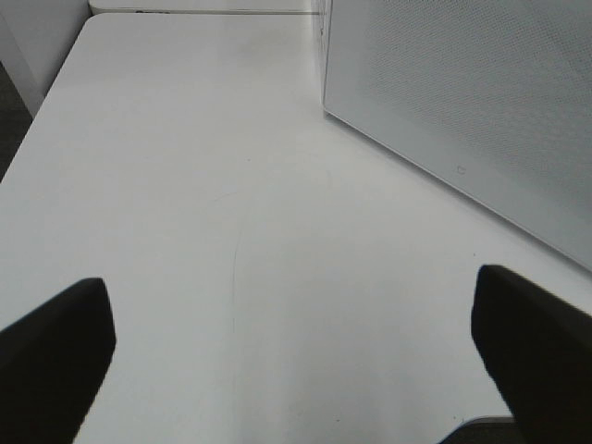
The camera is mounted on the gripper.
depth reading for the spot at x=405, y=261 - 0.42m.
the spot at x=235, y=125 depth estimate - 0.55m.
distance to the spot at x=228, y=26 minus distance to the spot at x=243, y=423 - 0.37m.
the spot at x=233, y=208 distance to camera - 0.47m.
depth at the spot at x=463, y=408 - 0.34m.
